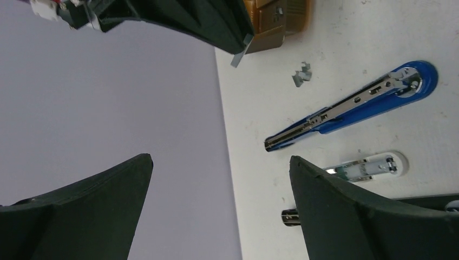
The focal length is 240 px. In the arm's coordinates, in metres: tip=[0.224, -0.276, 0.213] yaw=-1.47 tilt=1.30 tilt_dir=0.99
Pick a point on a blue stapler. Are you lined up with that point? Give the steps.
Blue stapler: at (407, 84)
Going straight down, the gripper lands at: (429, 135)
Gap right in the image ≈ -0.020 m
Gap up in the image ≈ 0.045 m
Image right, in the arm's axes = (cos(yaw), sin(yaw)) = (cos(-1.47), sin(-1.47)) = (0.101, -0.995)
Image up, in the arm's axes = (-sin(yaw), cos(yaw)) = (0.995, 0.101)
Move = gap right * image right + gap up * image up = -0.020 * (0.101, -0.995) + 0.045 * (0.995, 0.101) = (0.043, 0.024) m
Target = tip + move = (0.224, -0.276) + (0.043, 0.024) = (0.267, -0.252) m
Distance to move = sqrt(0.043^2 + 0.024^2) = 0.049 m
Lined up (within 0.02 m)? 0.049 >= 0.02, so no
